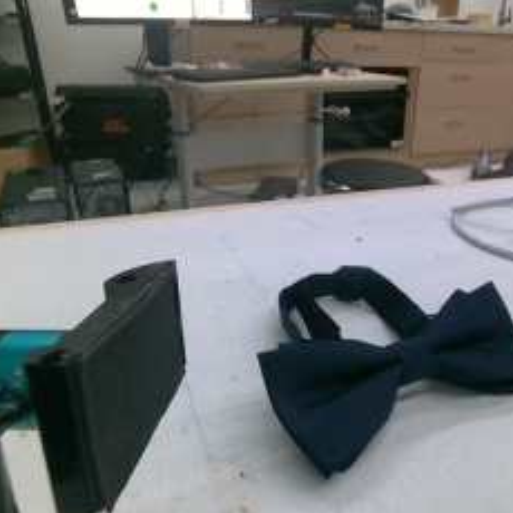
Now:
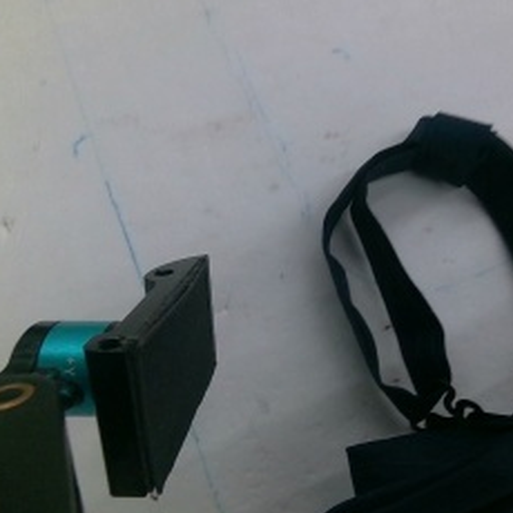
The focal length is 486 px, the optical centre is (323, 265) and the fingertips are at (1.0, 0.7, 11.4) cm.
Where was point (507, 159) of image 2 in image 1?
[380, 279]
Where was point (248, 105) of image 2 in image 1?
[246, 275]
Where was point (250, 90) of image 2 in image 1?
[248, 271]
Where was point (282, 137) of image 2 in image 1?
[263, 285]
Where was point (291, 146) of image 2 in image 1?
[267, 288]
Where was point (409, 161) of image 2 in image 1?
[330, 283]
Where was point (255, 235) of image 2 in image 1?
[242, 317]
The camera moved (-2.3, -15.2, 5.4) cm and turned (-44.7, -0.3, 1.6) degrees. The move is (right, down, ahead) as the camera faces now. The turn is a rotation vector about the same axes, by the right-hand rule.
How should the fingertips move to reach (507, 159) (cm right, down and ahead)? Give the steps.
In image 1: (380, 279)
Lens distortion: small
With the camera's turn undone = (380, 279) rotated by (44.7, 0.3, -1.6) degrees = (398, -192)
Parallax in y = -192 - 159 = -351 px
Pixels from centre = -192 - 265 = -457 px
Depth = (focal length × move down - pixels from centre × move ahead) / parallax = (486 × (-15.2) - (-457) × 5.4) / (-351) = (-7387.2 - (-2467.8)) / (-351) = -4919.4 / (-351) = 14.0 cm
Right of the camera = (x - centre x) × depth / focal length = (507 - 323) × 14.0 / 486 = 5.3 cm
Down from the camera = (y - centre y) × depth / focal length = (159 - 265) × 14.0 / 486 = -3.1 cm
From the fingertips = (right, down, depth) - fingertips = (5.3, -3.1, 14.0) - (1.0, 0.7, 11.4) = (4.3, -3.8, 2.6) cm
If I closed now, would that point be between the fingertips? no
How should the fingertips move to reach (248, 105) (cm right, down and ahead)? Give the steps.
In image 1: (246, 275)
Lens distortion: small
With the camera's turn undone = (246, 275) rotated by (44.7, 0.3, -1.6) degrees = (214, -193)
Parallax in y = -193 - 105 = -298 px
Pixels from centre = -193 - 265 = -458 px
Depth = (focal length × move down - pixels from centre × move ahead) / parallax = (486 × (-15.2) - (-458) × 5.4) / (-298) = (-7387.2 - (-2473.2)) / (-298) = -4914 / (-298) = 16.5 cm
Right of the camera = (x - centre x) × depth / focal length = (248 - 323) × 16.5 / 486 = -2.5 cm
Down from the camera = (y - centre y) × depth / focal length = (105 - 265) × 16.5 / 486 = -5.4 cm
From the fingertips = (right, down, depth) - fingertips = (-2.5, -5.4, 16.5) - (1.0, 0.7, 11.4) = (-3.5, -6.1, 5.1) cm
If I closed now, would that point be between the fingertips? no
